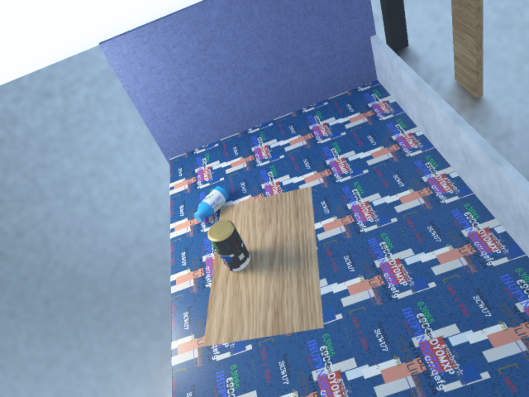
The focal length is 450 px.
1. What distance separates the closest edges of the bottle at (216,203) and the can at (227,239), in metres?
0.158
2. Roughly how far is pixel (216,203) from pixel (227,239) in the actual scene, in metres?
0.256
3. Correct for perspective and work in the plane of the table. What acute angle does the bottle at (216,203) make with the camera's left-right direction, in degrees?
51
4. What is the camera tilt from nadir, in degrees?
50
